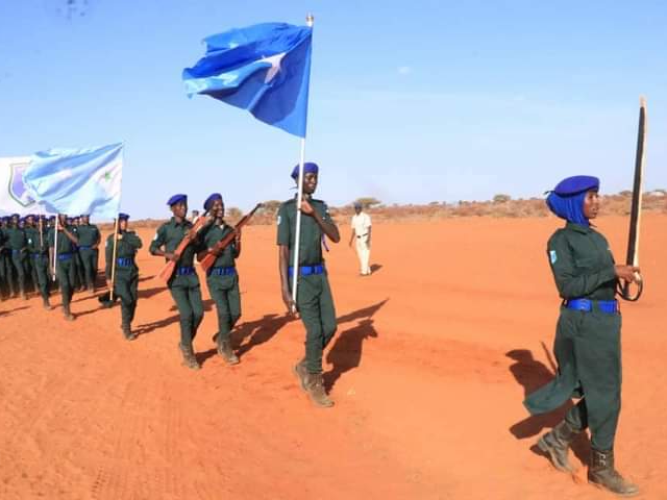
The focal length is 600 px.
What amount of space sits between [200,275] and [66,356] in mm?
11029

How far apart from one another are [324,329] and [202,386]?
2.01m

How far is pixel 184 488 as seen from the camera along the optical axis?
483 centimetres

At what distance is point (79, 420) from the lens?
6.39 m

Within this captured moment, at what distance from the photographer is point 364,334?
400 inches

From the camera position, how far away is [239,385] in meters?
7.87

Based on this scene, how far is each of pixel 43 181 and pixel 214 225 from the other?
582cm

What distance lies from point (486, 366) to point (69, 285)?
30.9 feet

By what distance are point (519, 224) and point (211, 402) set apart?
77.2 ft

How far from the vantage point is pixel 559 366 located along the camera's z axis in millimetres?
4861

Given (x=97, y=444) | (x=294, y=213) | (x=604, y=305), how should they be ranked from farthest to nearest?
(x=294, y=213)
(x=97, y=444)
(x=604, y=305)

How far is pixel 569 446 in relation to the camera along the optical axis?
17.3ft

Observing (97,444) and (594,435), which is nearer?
(594,435)

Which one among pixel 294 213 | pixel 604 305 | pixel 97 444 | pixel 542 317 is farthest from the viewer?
pixel 542 317

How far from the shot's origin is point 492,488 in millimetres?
4843

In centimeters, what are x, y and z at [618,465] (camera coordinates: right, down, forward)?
(243, 183, 504)

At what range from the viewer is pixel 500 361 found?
8.16m

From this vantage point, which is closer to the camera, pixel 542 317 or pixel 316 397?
pixel 316 397

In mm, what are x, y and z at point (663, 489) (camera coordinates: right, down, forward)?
(2556, 1853, 4575)

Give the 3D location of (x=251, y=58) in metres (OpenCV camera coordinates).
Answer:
(-0.96, -2.25, 7.07)

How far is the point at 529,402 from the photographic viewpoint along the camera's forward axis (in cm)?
482

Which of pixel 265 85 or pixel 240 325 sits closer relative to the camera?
pixel 265 85

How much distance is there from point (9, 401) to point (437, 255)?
16394 mm
